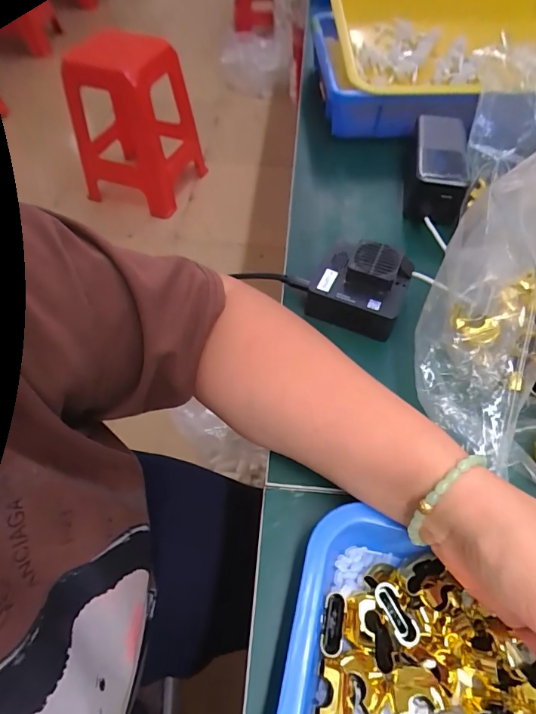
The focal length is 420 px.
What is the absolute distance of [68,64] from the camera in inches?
49.52

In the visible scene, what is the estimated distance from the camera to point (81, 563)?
0.782ft

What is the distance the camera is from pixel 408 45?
1.804 feet

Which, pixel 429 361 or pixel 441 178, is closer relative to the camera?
pixel 429 361

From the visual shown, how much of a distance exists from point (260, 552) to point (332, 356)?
0.14 m

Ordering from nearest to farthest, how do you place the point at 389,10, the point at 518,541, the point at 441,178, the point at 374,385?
the point at 518,541
the point at 374,385
the point at 441,178
the point at 389,10

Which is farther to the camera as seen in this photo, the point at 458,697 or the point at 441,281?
the point at 441,281

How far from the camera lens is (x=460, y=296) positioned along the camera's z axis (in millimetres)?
350

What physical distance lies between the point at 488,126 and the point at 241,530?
0.56 m

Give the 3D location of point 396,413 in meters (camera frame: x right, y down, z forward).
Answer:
(0.076, 0.034, 0.249)

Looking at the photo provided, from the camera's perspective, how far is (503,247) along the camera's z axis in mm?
307

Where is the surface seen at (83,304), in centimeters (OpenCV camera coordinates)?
(-9.9, -2.8, 22.6)

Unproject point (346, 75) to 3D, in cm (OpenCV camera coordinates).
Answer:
(11.2, -39.8, 59.5)

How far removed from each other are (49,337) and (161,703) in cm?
50.5

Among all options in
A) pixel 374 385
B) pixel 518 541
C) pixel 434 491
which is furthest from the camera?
pixel 374 385

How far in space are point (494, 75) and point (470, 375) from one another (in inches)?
15.81

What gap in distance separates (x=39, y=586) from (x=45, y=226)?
0.18 metres

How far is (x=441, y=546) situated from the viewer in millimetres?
223

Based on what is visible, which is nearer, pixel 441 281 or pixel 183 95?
pixel 441 281

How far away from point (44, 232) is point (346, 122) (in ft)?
1.41

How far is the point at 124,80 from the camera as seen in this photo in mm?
1255

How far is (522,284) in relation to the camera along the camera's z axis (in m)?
0.34

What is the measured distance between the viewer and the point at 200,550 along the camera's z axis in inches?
21.14
